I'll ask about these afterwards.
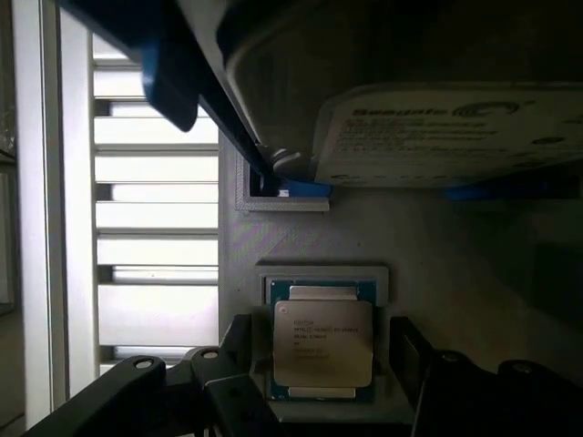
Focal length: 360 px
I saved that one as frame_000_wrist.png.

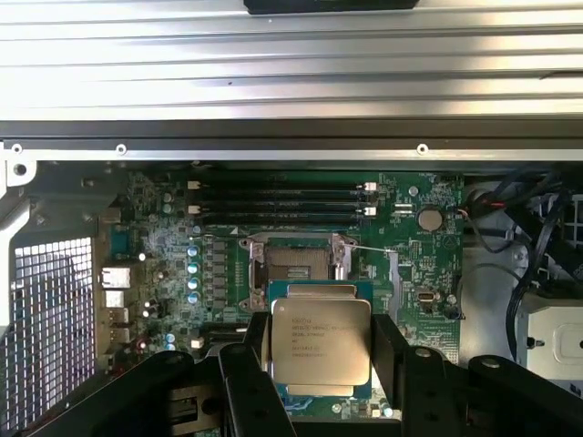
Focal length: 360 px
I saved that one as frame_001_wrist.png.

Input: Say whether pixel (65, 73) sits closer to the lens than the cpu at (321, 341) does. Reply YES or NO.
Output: NO
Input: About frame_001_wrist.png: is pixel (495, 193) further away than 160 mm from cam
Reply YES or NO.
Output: YES
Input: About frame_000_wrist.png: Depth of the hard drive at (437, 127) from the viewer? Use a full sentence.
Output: In camera coordinates, the hard drive at (437, 127) has a depth of 58 mm.
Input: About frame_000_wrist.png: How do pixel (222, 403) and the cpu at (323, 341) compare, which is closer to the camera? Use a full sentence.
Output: Of pixel (222, 403) and the cpu at (323, 341), the one in front from the camera's view is pixel (222, 403).
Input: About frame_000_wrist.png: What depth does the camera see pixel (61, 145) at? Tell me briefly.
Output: Along the camera's viewing axis, pixel (61, 145) is 173 mm out.
